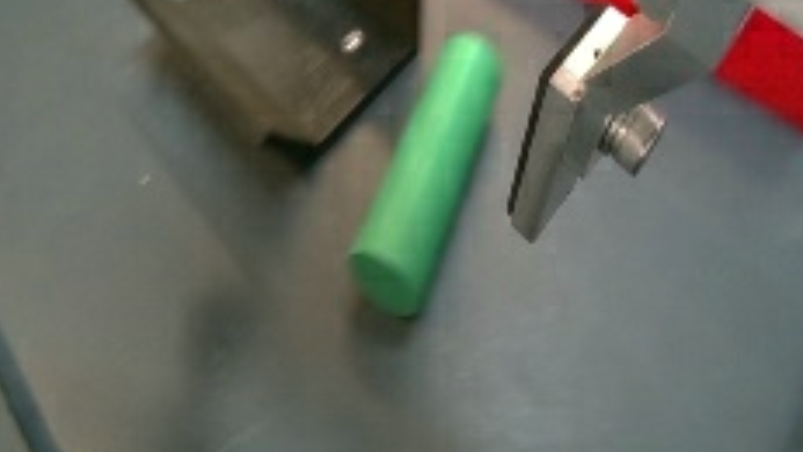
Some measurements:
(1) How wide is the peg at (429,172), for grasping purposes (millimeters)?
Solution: 33
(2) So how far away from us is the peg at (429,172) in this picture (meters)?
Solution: 0.224
